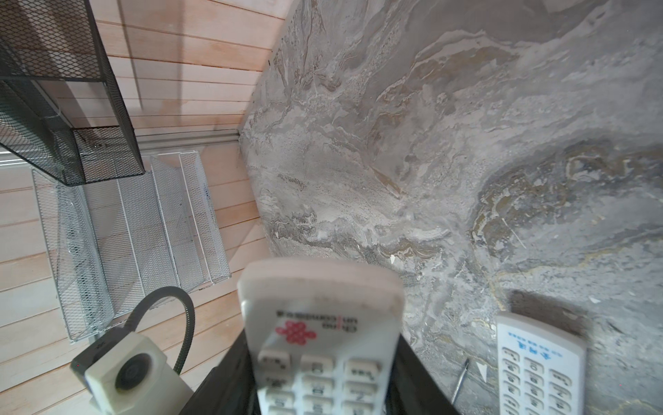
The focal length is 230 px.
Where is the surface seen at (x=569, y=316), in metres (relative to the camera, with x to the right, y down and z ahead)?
(0.186, 0.077, 0.170)

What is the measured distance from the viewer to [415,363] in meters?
0.070

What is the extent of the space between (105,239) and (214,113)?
39.3 cm

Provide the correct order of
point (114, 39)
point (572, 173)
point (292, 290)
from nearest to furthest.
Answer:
point (292, 290) → point (572, 173) → point (114, 39)

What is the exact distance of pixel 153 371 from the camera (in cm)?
16.6

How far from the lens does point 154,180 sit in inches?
21.63

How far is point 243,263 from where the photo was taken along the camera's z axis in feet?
2.432

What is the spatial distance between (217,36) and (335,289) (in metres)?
0.505

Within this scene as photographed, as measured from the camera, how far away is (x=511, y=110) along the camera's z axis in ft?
0.562

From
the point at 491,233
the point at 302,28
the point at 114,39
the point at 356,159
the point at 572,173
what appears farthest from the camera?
the point at 114,39

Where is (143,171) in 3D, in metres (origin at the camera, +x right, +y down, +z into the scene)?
(-0.377, -0.067, 0.506)

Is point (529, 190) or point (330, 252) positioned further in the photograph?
point (330, 252)

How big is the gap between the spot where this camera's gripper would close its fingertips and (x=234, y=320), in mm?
712

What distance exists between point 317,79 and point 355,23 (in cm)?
9.3

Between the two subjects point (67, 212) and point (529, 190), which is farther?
point (67, 212)

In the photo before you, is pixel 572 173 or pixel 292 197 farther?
pixel 292 197

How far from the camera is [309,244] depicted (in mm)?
487

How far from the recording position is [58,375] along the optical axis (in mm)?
508

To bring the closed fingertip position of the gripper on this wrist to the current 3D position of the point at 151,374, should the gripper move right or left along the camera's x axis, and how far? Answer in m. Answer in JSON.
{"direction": "left", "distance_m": 0.116}

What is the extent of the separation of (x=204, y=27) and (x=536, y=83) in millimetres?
464

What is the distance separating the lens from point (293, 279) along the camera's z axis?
6.4 centimetres

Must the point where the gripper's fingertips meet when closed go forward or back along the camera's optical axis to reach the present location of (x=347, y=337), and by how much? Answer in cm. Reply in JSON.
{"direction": "back", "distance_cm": 2.8}

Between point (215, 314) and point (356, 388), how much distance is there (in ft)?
2.382

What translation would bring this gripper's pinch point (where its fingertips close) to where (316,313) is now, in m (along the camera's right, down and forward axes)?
(0.001, -0.022, -0.029)

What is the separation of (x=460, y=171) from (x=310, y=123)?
247 millimetres

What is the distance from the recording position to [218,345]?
2.203 ft

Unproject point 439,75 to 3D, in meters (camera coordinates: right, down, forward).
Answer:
(0.110, -0.108, 0.207)
